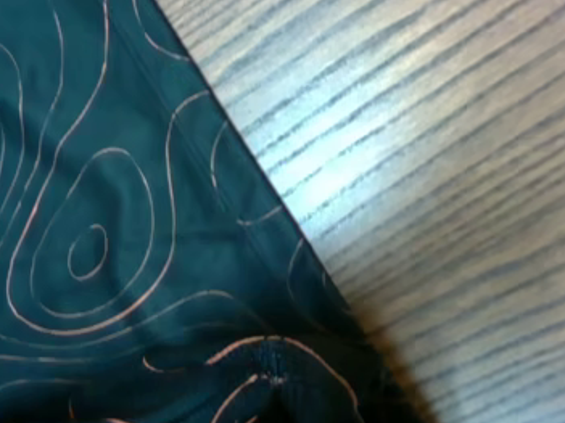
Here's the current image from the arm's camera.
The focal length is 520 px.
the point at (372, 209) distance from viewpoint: 19.9 cm
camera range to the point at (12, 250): 23.1 cm
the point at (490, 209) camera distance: 19.0 cm
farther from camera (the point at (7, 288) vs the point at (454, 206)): the point at (7, 288)
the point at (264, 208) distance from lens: 20.7 cm
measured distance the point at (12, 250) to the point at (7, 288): 1.7 cm
